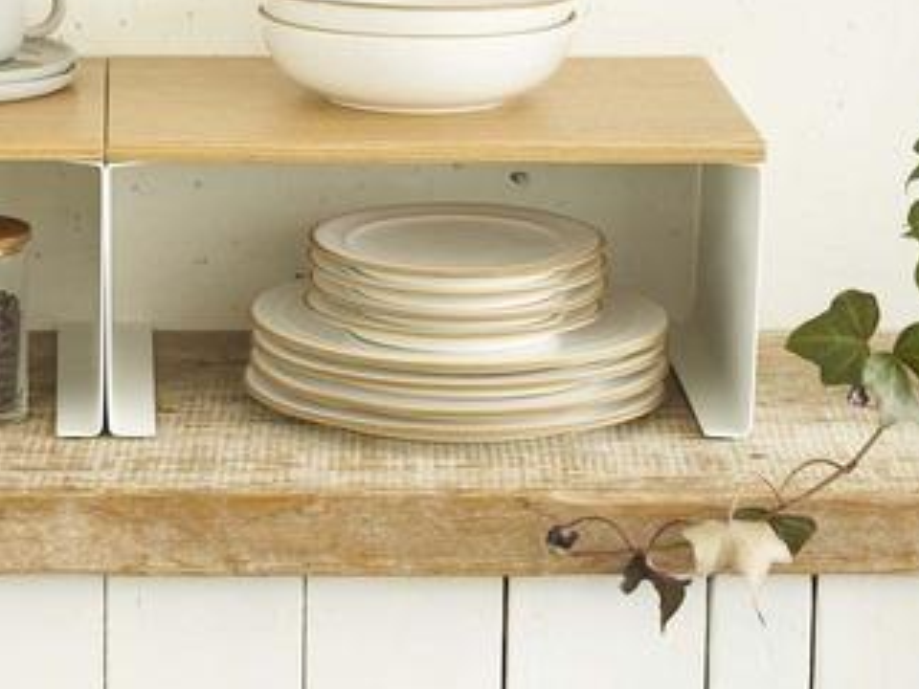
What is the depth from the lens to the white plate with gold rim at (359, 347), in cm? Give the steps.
Edges: (249, 323), (665, 339)
Actual span across the line of sight ≈ 28.7 cm
Apparent span = √((665 − 249)² + (339 − 323)²) = 416 px
Focal length ≈ 3040 px
Depth = focal length × actual span ÷ apparent span = 3040 × 28.7 ÷ 416 = 209.7 cm
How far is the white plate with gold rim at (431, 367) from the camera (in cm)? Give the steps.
Edges: (249, 359), (668, 359)
Actual span across the line of sight ≈ 28.4 cm
Apparent span = 668 − 249 = 419 px
Depth = focal length × actual span ÷ apparent span = 3040 × 28.4 ÷ 419 = 206.1 cm
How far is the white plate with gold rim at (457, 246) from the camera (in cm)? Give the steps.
Edges: (309, 246), (604, 246)
Actual span across the line of sight ≈ 21.1 cm
Apparent span = 604 − 309 = 295 px
Depth = focal length × actual span ÷ apparent span = 3040 × 21.1 ÷ 295 = 217.4 cm
